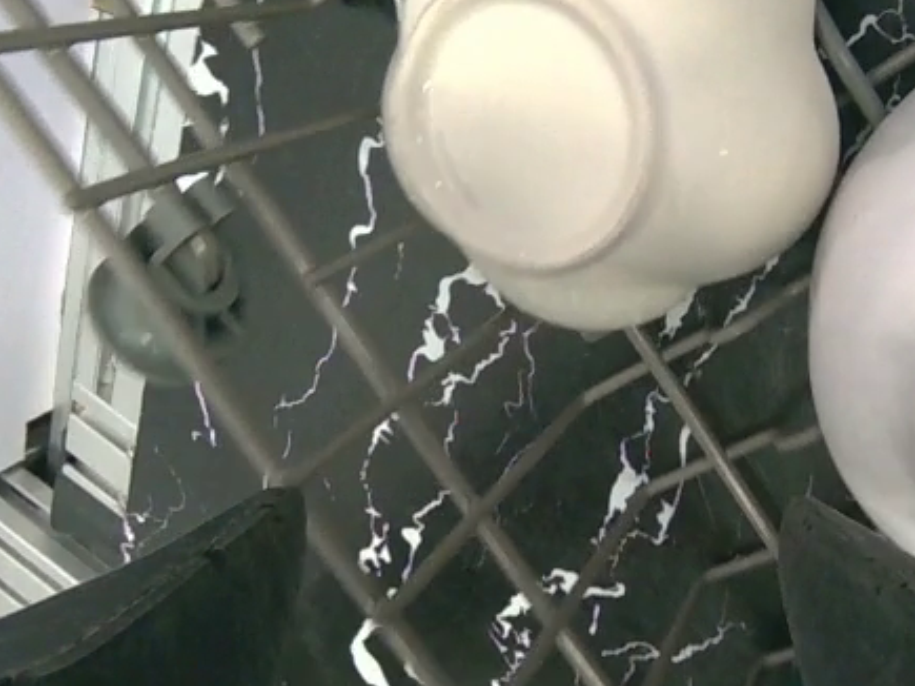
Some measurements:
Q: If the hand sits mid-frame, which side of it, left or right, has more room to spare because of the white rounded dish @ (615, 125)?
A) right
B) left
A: B) left
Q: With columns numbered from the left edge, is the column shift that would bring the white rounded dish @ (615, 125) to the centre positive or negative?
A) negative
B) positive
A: A) negative
